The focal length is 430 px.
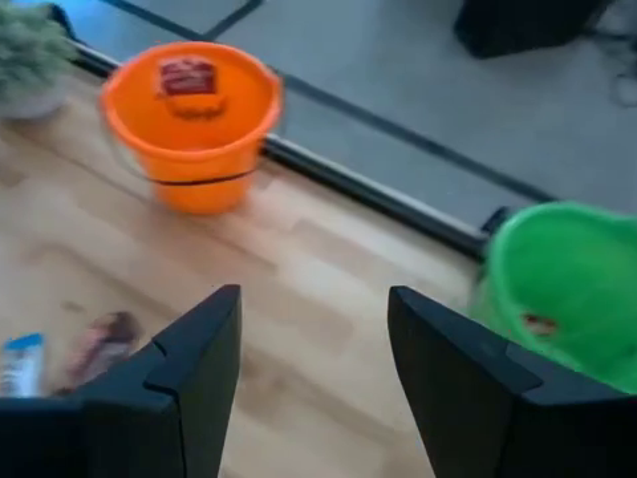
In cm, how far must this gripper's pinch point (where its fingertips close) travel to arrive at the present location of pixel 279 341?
33.0

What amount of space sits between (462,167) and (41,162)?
1.596 m

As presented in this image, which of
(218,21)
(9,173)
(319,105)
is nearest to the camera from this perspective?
(9,173)

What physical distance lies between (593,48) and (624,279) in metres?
2.546

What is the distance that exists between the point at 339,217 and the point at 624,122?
214.2cm

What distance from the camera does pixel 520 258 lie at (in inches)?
16.94

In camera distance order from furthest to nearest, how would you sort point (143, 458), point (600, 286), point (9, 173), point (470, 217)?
point (470, 217) > point (9, 173) > point (600, 286) > point (143, 458)

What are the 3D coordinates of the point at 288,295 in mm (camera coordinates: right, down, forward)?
(-32, 59, 455)

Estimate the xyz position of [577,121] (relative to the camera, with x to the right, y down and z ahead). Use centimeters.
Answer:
(118.0, -53.6, 204.5)

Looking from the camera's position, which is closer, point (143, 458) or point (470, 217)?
point (143, 458)

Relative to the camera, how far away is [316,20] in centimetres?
224.8

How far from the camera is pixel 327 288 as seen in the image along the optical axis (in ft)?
1.526

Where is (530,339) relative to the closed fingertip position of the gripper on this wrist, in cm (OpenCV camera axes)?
(14.6, 5.3, 20.5)

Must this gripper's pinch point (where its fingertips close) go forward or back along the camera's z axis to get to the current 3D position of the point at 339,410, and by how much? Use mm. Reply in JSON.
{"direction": "forward", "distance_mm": 290}

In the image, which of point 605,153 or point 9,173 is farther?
point 605,153

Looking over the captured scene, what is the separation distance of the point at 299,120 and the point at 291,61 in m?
0.401

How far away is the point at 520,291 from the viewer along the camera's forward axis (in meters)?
0.464

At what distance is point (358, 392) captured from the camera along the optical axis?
1.349 ft

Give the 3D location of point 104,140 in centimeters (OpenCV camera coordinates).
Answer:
(-27.7, -12.8, 53.6)

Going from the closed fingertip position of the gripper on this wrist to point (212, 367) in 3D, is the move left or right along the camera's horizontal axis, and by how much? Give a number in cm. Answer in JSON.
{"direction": "left", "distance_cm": 2.0}

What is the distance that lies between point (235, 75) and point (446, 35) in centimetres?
218.4

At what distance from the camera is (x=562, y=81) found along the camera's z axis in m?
2.198

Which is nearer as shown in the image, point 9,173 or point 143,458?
point 143,458

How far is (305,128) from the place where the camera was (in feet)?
5.923

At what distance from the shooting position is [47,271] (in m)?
0.430

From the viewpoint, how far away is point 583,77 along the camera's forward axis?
2.238 metres

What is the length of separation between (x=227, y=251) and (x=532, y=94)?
210.3 centimetres
